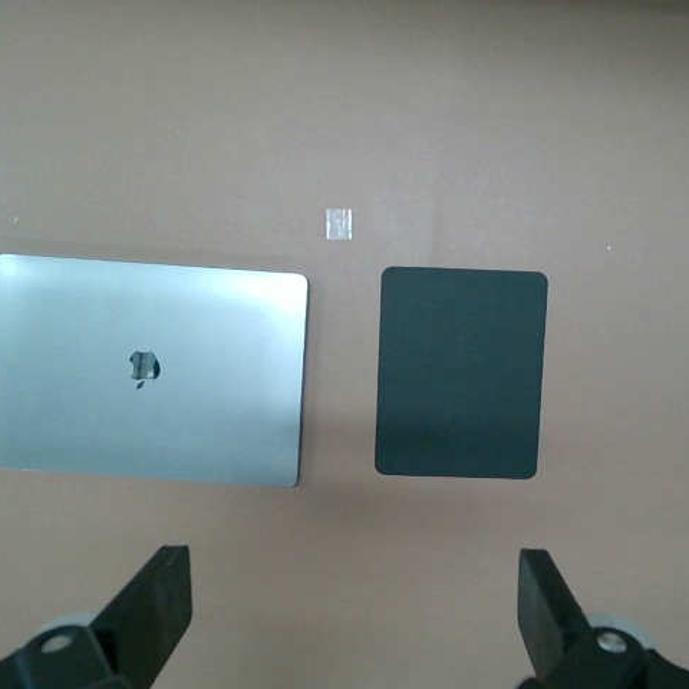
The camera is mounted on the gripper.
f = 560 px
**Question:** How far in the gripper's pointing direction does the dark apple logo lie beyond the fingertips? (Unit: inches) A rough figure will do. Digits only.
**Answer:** 15

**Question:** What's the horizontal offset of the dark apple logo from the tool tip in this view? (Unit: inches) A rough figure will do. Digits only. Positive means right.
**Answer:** -9

